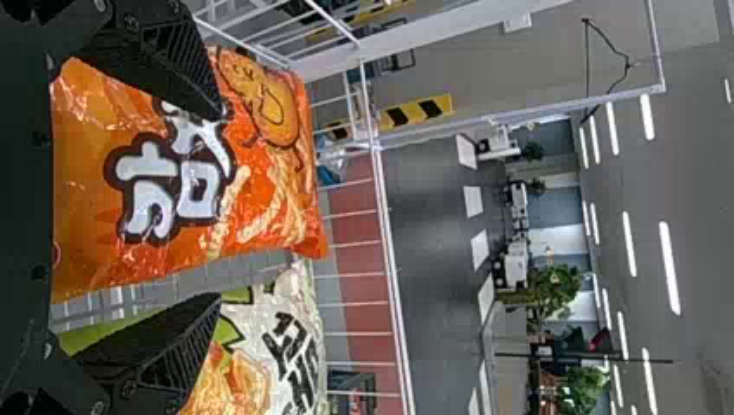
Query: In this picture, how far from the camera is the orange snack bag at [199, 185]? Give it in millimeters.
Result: 206
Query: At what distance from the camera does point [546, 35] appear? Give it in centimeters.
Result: 172.5
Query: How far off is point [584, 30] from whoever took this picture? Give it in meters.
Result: 1.649
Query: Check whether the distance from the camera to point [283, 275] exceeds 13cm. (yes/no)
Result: Yes
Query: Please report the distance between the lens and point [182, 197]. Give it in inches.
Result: 7.8
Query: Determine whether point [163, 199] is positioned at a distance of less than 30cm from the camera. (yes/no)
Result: Yes
